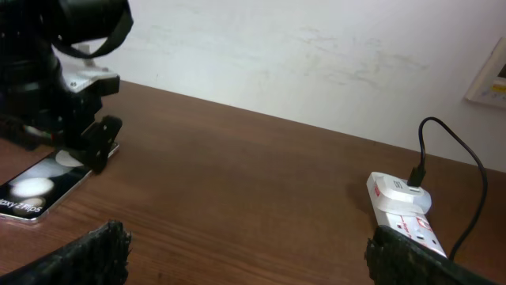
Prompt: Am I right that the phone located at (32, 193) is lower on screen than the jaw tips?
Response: no

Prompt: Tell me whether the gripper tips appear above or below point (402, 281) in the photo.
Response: above

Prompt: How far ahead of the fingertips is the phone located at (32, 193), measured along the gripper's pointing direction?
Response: roughly 16.6 cm

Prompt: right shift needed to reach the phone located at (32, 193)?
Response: no

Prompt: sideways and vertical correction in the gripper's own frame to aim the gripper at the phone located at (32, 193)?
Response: left: 25.1 cm / down: 10.4 cm

